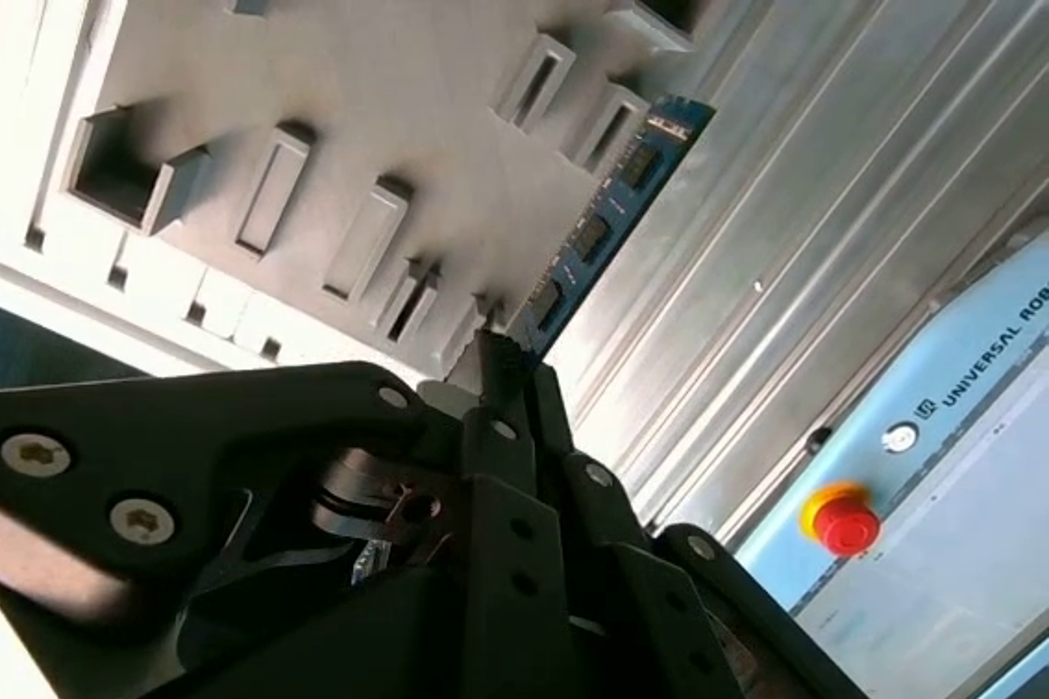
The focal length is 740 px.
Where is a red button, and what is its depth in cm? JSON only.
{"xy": [846, 522], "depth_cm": 35.6}
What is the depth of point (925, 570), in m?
0.41
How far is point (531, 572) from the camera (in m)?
0.09
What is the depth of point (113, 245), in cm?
34.3
